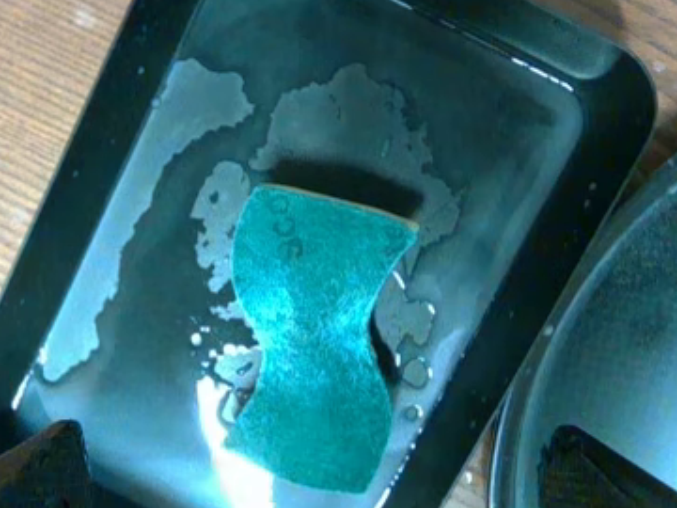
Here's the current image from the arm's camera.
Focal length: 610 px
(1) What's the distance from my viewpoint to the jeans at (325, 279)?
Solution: no jeans in this image
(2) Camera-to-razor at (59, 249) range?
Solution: no razor visible
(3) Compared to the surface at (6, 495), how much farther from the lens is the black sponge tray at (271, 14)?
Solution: 18.1 cm
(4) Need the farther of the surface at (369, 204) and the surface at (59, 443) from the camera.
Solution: the surface at (369, 204)
